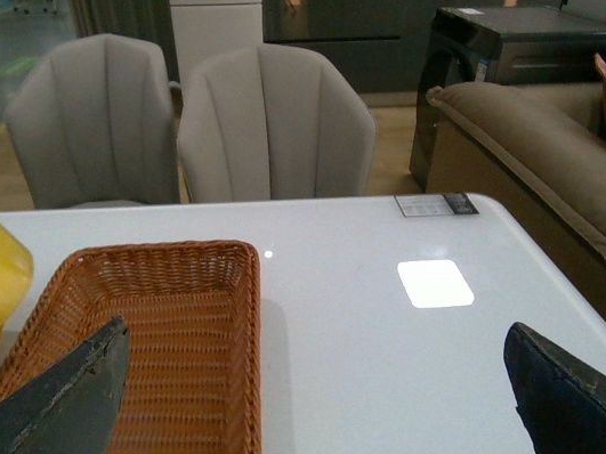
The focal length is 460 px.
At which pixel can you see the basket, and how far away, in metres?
(178, 353), 0.502 metres

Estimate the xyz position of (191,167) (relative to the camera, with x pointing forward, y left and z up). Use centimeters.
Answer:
(93.3, 23.2, 12.4)

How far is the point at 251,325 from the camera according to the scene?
44.9 cm

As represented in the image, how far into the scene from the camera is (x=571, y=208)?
101.6cm

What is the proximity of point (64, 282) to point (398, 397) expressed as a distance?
0.405 metres

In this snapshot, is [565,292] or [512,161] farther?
[512,161]

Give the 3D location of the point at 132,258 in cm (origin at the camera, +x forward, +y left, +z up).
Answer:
(56.0, 21.4, -3.9)

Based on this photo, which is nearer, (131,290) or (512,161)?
(131,290)

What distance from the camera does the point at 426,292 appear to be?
0.659 metres

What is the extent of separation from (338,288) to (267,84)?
0.569m

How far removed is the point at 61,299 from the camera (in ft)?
1.639

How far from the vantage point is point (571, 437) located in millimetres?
81

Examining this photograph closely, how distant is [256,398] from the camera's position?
0.389 metres

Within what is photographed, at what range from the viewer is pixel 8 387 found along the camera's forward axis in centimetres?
38.9

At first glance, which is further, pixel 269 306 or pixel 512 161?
pixel 512 161

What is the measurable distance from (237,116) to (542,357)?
99.1 centimetres

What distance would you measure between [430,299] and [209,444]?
367mm

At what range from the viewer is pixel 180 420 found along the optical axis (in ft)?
1.439
